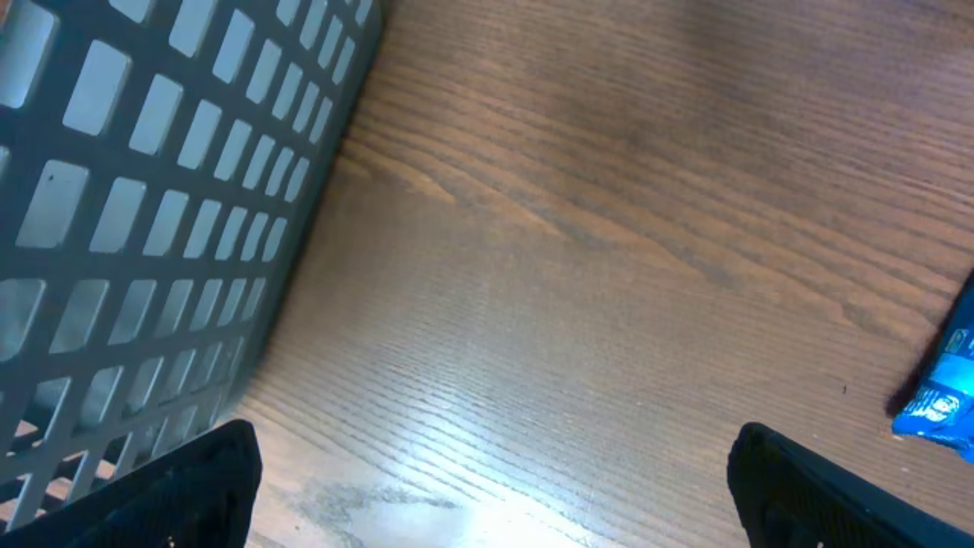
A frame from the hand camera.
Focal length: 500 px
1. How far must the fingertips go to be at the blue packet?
Approximately 30 cm.
